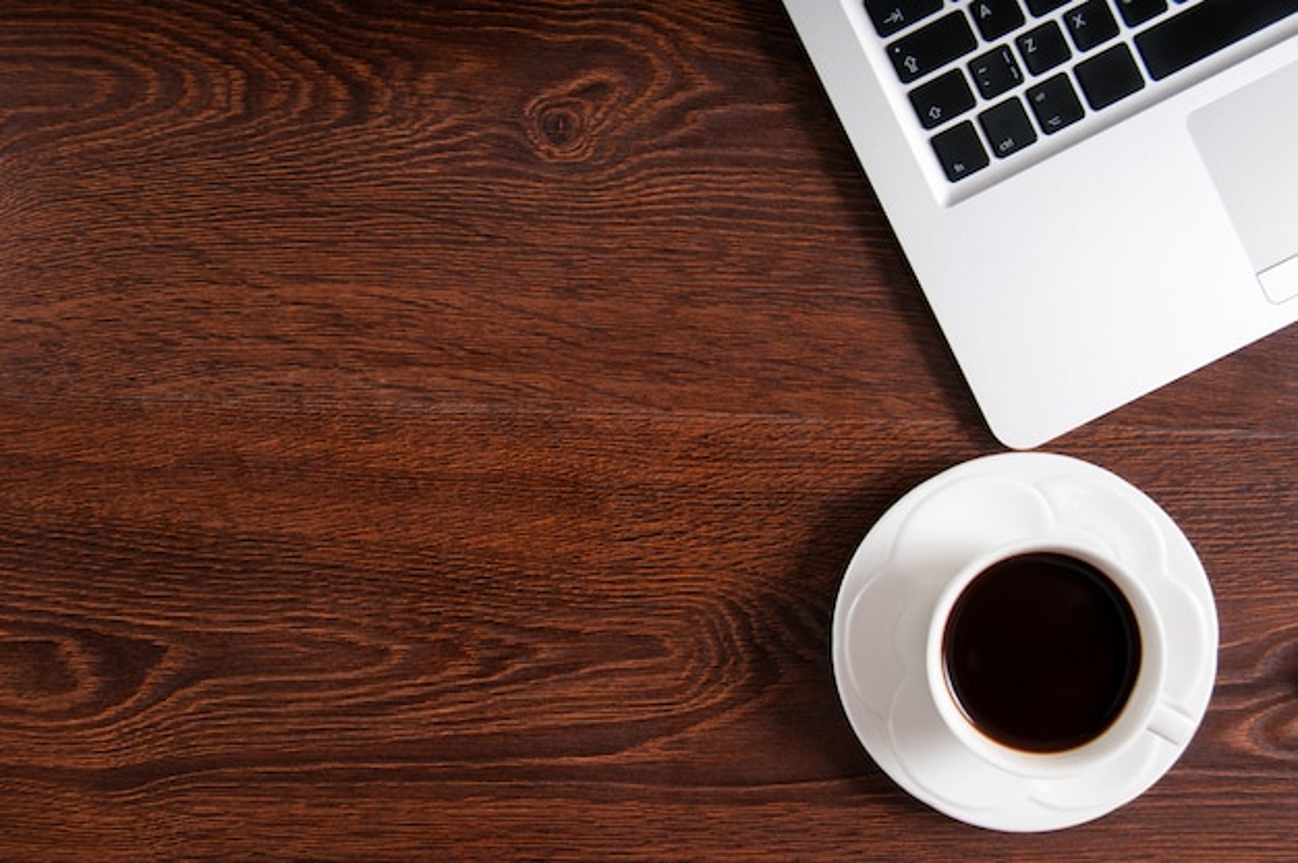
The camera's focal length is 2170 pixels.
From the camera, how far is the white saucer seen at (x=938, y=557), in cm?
73.9 cm
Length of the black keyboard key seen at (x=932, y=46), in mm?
29 mm
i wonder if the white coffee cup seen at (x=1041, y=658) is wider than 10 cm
Nope
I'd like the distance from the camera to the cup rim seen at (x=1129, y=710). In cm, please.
71.5 cm
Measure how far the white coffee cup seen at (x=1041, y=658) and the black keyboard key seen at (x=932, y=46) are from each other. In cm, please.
21.0 cm
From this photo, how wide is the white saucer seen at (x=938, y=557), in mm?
130 mm
